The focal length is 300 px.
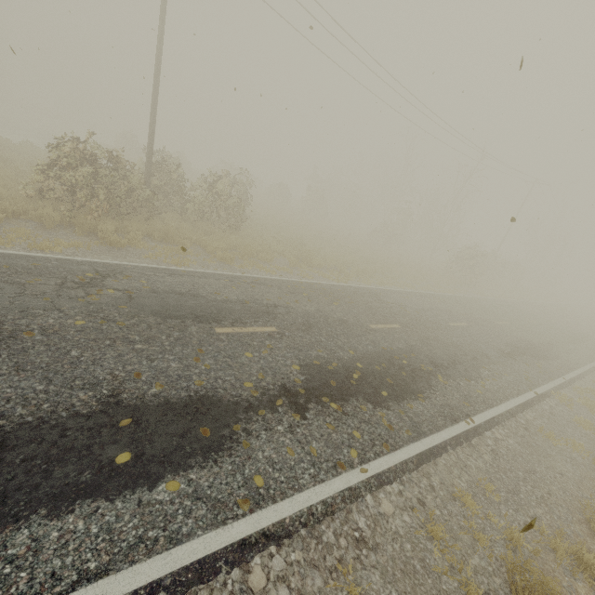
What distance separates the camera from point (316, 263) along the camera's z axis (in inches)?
582

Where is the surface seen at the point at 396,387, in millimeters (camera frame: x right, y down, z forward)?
(2198, 1992, 6605)

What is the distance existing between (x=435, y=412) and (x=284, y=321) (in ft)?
13.1

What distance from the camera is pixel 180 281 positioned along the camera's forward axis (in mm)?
8047

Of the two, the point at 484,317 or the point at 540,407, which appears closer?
the point at 540,407

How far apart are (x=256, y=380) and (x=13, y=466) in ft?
10.2

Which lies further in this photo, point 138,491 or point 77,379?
point 77,379

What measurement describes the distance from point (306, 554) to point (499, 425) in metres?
5.85

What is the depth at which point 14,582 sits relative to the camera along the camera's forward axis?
2.32 metres

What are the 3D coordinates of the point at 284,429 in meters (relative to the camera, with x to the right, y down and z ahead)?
(-0.19, 2.00, 4.52)

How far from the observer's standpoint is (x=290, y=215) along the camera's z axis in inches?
1122

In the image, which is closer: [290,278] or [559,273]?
[290,278]

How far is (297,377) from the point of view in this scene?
572 cm

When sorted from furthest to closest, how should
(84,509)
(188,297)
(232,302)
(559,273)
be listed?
(559,273) → (232,302) → (188,297) → (84,509)

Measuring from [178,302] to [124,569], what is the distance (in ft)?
16.3

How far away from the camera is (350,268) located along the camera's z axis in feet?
57.4

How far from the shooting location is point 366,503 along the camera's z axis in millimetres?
4047

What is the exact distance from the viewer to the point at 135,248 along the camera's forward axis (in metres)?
9.72

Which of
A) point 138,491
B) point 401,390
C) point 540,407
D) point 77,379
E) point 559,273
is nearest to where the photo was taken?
point 138,491

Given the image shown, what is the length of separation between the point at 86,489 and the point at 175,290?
4.96 metres

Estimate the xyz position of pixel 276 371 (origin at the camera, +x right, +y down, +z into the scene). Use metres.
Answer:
(-0.40, 1.41, 5.68)

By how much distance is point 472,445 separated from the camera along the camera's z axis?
233 inches
